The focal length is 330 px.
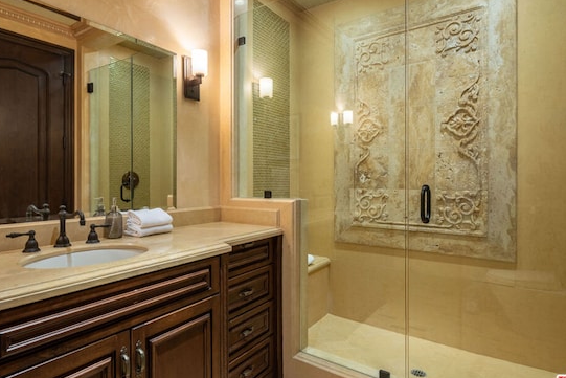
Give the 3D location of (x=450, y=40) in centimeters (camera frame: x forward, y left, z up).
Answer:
(250, -124, 110)

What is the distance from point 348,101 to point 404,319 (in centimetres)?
181

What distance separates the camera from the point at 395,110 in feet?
8.88

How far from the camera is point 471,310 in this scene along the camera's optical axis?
8.04ft

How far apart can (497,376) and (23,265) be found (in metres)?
2.64

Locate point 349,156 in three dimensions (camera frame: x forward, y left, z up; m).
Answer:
(2.86, -0.57, 0.28)

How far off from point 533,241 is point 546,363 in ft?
2.54

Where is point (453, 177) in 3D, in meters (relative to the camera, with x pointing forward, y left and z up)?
(2.54, -1.27, 0.09)

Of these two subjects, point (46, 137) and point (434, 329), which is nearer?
point (46, 137)

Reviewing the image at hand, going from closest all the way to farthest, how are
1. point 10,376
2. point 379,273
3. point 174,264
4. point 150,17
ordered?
point 10,376
point 174,264
point 150,17
point 379,273

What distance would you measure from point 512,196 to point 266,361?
1.96 m

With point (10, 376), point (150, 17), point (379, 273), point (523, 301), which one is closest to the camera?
point (10, 376)

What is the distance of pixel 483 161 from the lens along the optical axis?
242 cm

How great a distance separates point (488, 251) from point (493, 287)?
0.81 feet

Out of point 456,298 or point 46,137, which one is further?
point 456,298

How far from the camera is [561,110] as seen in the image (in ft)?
7.09

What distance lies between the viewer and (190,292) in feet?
4.32

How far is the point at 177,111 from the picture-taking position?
6.80ft

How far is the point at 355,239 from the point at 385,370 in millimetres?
1126

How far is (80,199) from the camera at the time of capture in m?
1.56

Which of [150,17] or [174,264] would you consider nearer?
[174,264]

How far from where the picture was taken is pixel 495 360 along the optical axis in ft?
7.58

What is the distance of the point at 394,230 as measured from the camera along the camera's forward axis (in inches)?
107
